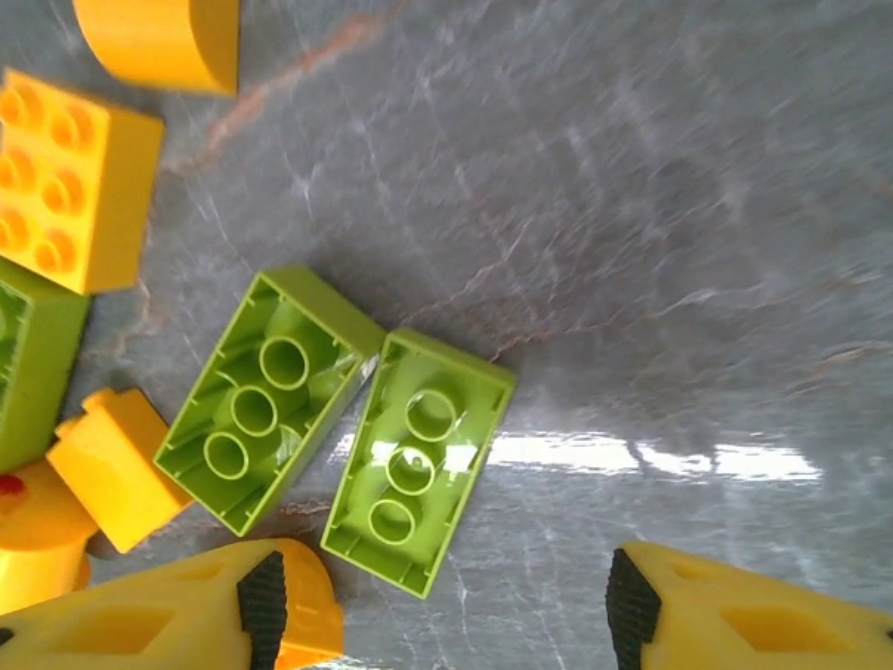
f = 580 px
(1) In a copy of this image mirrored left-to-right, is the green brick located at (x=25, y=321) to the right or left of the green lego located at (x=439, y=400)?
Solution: right
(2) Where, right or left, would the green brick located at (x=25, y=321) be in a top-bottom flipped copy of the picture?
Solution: left
